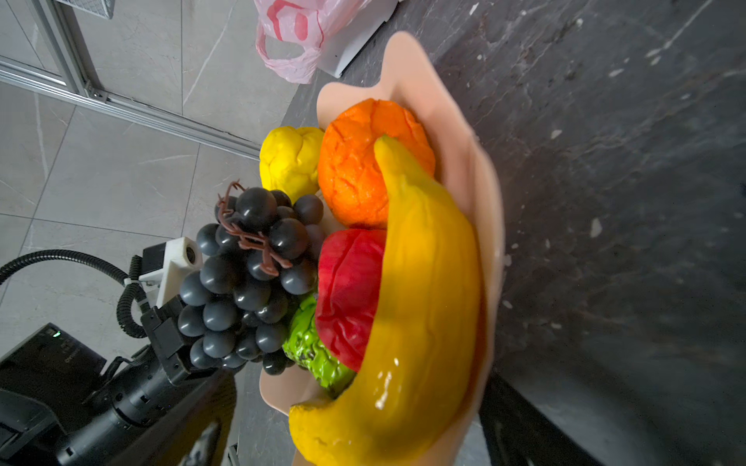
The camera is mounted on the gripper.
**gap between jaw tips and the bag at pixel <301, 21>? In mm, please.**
240 millimetres

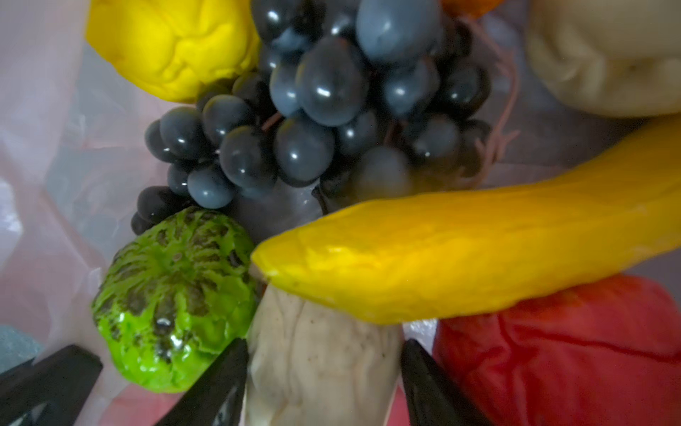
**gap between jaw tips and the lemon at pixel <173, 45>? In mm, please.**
122 millimetres

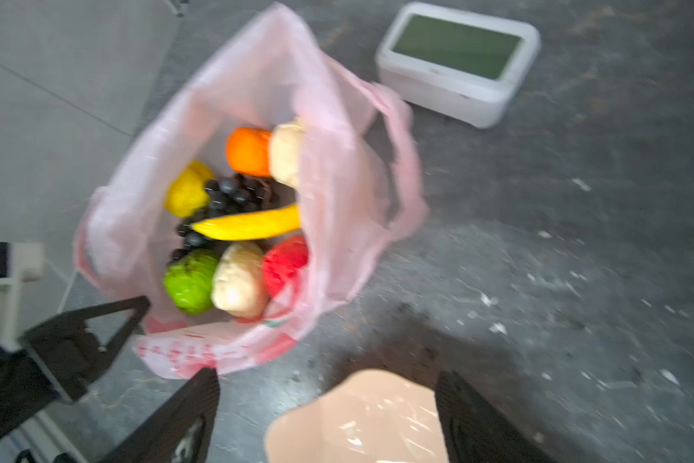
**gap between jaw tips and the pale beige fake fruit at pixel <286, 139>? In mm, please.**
223 millimetres

